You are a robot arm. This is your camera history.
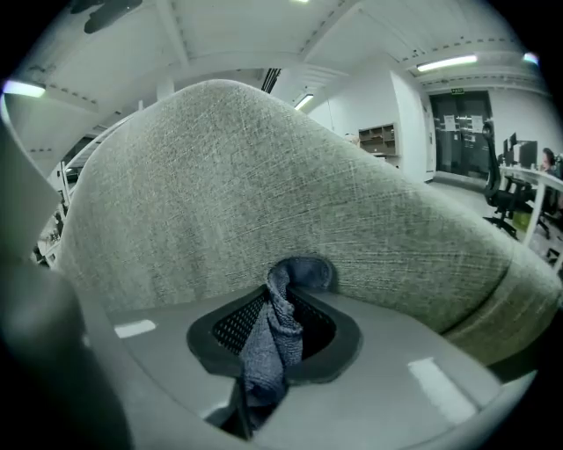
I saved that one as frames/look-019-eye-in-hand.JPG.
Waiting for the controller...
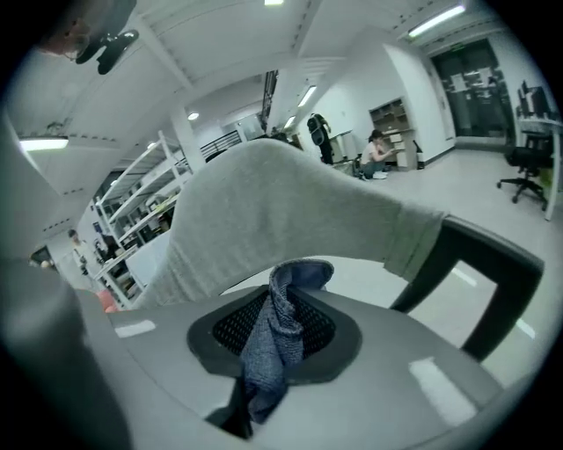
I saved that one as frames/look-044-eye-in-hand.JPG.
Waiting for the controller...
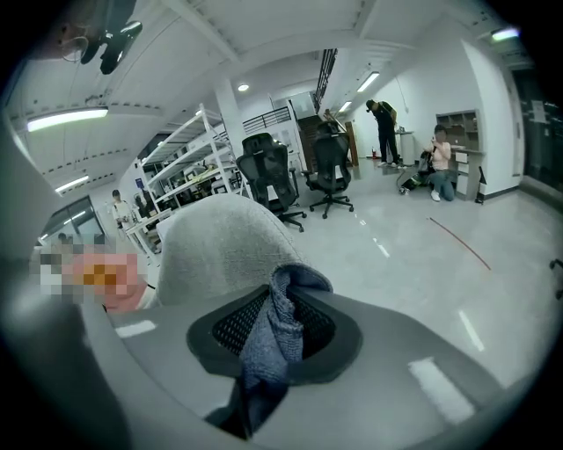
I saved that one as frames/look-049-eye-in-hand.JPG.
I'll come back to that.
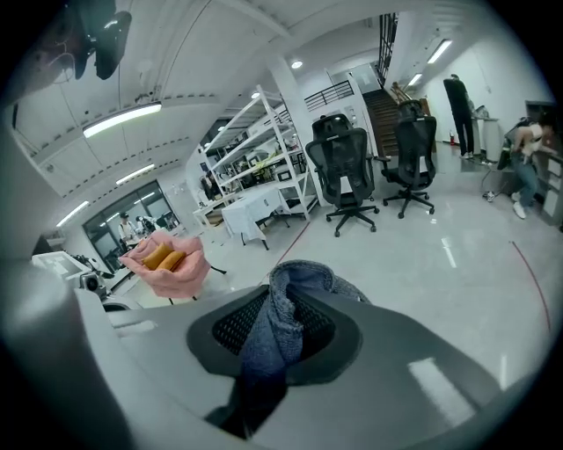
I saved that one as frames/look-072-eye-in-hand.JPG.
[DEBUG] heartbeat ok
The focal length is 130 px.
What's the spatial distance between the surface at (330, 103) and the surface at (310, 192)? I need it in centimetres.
618.3 centimeters.
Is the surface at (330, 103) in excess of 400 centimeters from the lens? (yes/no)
Yes.
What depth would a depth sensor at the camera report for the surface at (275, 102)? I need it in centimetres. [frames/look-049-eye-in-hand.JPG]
588.7 centimeters.
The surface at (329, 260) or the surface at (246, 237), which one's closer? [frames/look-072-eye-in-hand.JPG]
The surface at (329, 260).
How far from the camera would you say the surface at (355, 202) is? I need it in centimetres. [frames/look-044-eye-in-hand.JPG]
17.0 centimeters.
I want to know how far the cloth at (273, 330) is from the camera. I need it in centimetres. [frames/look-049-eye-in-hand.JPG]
8.8 centimeters.
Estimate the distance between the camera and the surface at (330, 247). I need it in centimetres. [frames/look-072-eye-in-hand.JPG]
127.8 centimeters.
